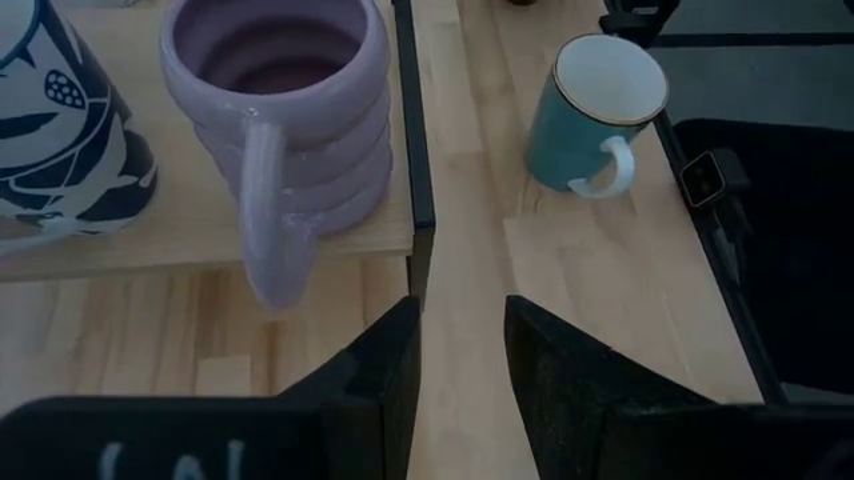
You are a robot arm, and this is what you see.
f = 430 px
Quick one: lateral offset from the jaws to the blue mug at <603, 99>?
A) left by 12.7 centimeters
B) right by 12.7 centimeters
B
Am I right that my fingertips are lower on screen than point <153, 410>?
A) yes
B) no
B
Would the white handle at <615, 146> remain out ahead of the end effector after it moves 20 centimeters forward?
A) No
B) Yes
B
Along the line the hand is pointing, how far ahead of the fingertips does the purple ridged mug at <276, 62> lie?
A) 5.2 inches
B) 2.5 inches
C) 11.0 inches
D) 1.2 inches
A
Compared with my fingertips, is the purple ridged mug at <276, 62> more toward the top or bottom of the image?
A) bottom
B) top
B
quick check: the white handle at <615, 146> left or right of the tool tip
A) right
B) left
A
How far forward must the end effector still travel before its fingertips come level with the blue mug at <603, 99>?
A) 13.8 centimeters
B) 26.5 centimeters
B
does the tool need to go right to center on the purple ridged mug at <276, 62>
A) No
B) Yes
A
